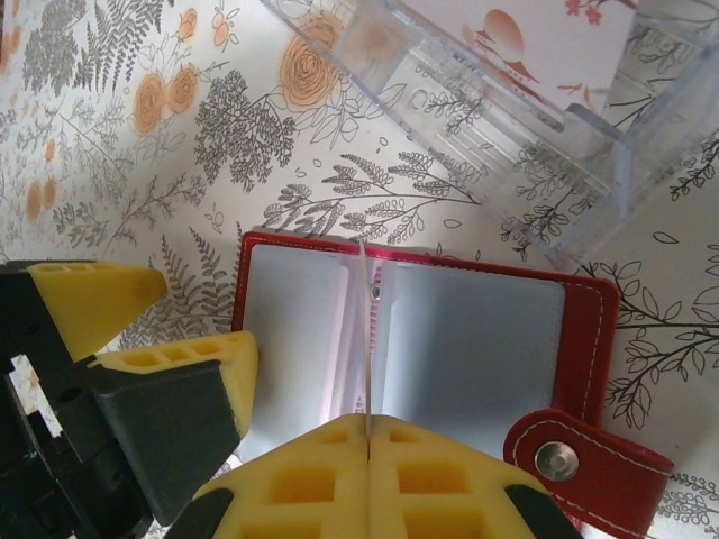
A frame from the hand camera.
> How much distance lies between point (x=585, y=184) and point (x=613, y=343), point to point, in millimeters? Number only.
45
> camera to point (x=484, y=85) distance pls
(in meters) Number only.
0.145
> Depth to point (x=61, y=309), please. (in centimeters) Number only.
21.5
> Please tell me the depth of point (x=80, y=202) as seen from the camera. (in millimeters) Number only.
343
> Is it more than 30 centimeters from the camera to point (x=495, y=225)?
no
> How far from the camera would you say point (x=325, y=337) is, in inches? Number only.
6.9
